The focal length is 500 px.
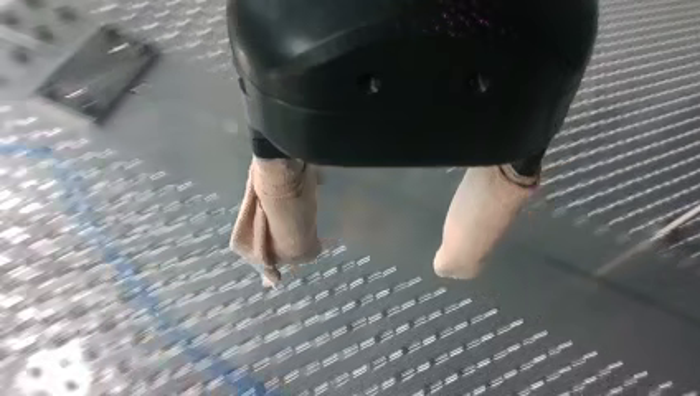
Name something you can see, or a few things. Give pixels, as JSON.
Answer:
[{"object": "blue cable", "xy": [101, 240]}]

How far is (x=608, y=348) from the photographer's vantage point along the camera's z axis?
37.7 cm

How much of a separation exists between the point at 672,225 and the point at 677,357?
119 mm

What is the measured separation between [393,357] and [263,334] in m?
0.09

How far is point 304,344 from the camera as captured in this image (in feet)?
1.07

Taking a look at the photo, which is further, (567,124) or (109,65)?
(567,124)

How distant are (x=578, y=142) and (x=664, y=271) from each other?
0.468 feet

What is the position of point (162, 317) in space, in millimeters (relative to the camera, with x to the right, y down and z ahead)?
(-120, 65, 314)

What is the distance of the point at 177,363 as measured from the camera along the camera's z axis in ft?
0.99

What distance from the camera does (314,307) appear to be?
13.38 inches

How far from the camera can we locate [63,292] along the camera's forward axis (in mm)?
307

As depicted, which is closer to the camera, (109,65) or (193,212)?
(193,212)

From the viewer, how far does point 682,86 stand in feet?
1.95

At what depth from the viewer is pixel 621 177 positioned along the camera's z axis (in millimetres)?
483

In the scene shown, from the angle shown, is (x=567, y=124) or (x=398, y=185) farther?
(x=567, y=124)

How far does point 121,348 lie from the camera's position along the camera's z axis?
299mm

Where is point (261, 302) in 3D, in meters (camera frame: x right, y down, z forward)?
(-0.062, 0.059, 0.333)

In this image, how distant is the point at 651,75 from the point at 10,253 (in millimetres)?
656
